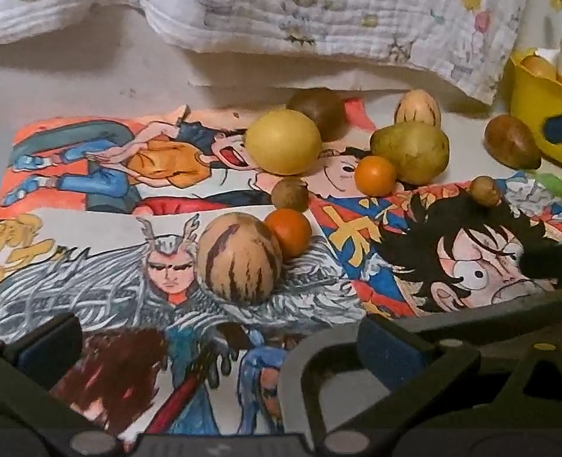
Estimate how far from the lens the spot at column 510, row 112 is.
I'd estimate 54.5 centimetres.
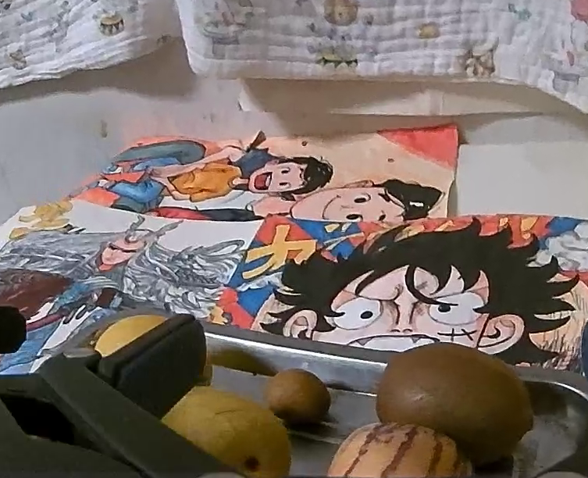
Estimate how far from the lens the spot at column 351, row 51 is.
I'd estimate 49.7 centimetres.
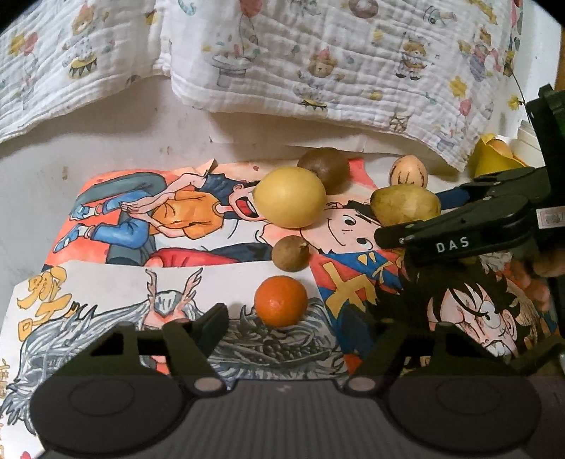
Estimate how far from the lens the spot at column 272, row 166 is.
I'd estimate 31.2 centimetres.
